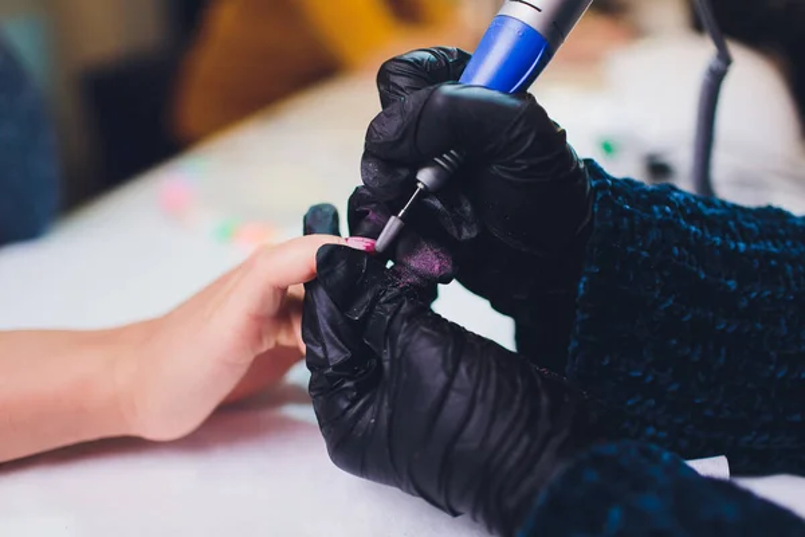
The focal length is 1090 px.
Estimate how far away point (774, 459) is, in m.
0.550
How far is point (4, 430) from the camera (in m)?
0.546
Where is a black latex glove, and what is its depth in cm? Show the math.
Position in the image: (483, 199)
Edges: (389, 62), (569, 333)
Apparent size = sqrt((569 - 389)^2 + (333 - 62)^2) = 325 px
Actual size: about 14.6 cm
Distance = focal length * actual size / apparent size = 1090 * 14.6 / 325 = 49.0 cm
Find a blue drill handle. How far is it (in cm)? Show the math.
Position in the image: (495, 73)
Edges: (425, 187), (529, 26)
Apparent size = sqrt((529 - 425)^2 + (187 - 26)^2) = 192 px
Actual size: about 8.4 cm
Distance = focal length * actual size / apparent size = 1090 * 8.4 / 192 = 47.7 cm
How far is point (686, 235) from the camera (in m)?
0.511
